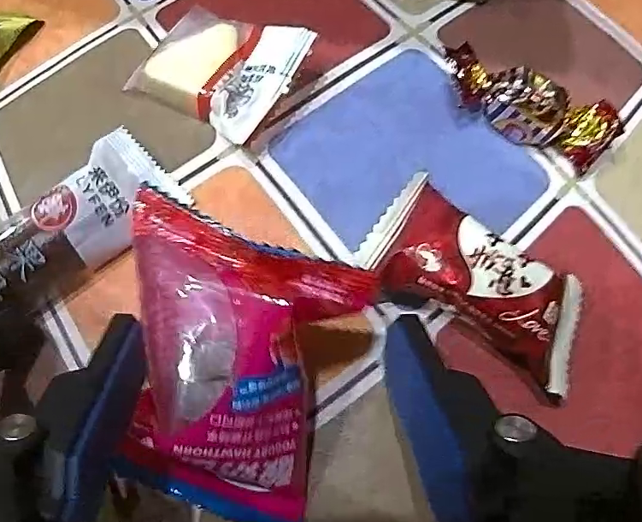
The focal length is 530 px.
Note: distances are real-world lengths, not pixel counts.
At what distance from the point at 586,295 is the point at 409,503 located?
75 mm

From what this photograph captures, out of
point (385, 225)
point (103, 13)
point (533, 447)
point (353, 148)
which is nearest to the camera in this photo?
point (533, 447)

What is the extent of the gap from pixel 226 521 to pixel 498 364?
8.0cm

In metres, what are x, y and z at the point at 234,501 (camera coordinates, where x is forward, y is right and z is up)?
(0.108, -0.018, -0.054)

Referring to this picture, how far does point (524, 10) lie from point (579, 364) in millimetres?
132

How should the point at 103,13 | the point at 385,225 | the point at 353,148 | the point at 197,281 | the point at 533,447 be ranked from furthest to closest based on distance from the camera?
the point at 103,13 → the point at 353,148 → the point at 385,225 → the point at 197,281 → the point at 533,447

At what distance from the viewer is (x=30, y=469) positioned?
69mm

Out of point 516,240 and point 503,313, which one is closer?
point 503,313

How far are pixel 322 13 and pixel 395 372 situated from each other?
0.424 ft

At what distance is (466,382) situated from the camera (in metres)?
0.096

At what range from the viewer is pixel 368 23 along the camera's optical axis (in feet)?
0.572

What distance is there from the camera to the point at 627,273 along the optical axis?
14.1 centimetres

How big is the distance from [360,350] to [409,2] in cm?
12.7

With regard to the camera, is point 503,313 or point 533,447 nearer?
point 533,447

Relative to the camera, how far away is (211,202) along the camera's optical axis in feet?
0.490

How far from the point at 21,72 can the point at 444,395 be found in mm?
182

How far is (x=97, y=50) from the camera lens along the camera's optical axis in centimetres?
17.1

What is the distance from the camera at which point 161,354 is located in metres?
0.106

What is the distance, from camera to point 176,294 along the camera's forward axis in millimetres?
107

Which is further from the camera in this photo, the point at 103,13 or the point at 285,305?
the point at 103,13

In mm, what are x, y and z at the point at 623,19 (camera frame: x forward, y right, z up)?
(179, 131, 95)

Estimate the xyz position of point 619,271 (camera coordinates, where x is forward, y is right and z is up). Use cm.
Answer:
(14.2, 9.0, -0.6)

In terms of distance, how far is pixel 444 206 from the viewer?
132mm
